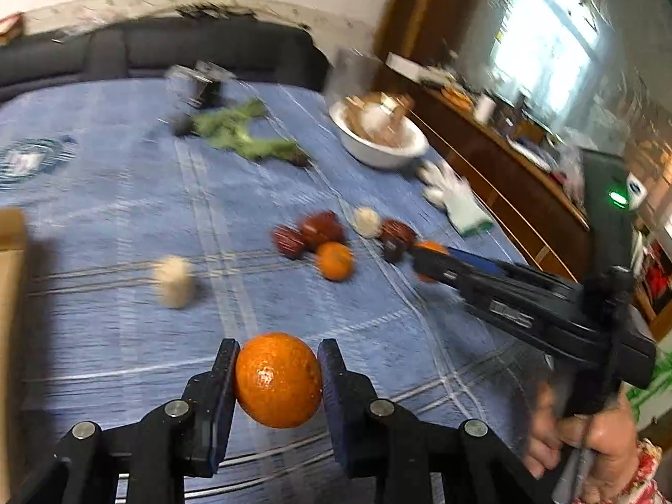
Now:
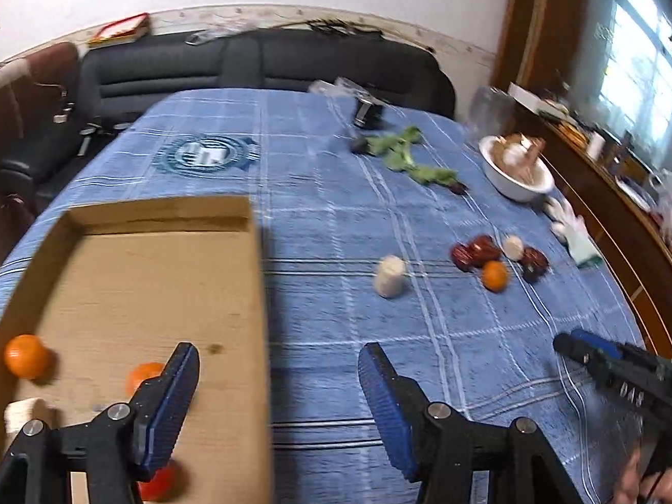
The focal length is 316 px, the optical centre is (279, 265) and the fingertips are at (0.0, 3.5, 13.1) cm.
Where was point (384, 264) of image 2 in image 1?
[161, 268]
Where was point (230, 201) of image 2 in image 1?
[5, 216]
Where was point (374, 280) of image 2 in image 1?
[155, 288]
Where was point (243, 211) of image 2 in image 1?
[16, 226]
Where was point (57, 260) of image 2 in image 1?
out of view
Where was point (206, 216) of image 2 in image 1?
out of view
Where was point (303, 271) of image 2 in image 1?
[79, 286]
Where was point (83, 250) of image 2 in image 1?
out of view
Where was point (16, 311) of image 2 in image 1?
out of view
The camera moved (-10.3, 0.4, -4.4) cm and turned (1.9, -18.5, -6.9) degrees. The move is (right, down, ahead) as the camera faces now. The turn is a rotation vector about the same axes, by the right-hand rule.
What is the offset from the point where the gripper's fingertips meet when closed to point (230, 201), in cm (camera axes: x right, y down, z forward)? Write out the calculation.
In image 1: (5, 216)
Lens distortion: too large to triangulate
Depth ≈ 29.5 cm
Right of the camera ≈ -4.8 cm
Down from the camera ≈ -6.1 cm
Offset = (right, down, depth) - fingertips = (-4.8, -6.1, 29.5) - (0.0, 3.5, 13.1) = (-4.8, -9.6, 16.4) cm
Between the fingers? no
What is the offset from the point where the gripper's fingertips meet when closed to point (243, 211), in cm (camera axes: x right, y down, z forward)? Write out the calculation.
In image 1: (16, 226)
Lens distortion: too large to triangulate
Depth ≈ 30.2 cm
Right of the camera = (x - centre x) × depth / focal length = (243 - 279) × 30.2 / 316 = -3.4 cm
Down from the camera = (y - centre y) × depth / focal length = (211 - 265) × 30.2 / 316 = -5.2 cm
Offset = (right, down, depth) - fingertips = (-3.4, -5.2, 30.2) - (0.0, 3.5, 13.1) = (-3.4, -8.7, 17.1) cm
Between the fingers? no
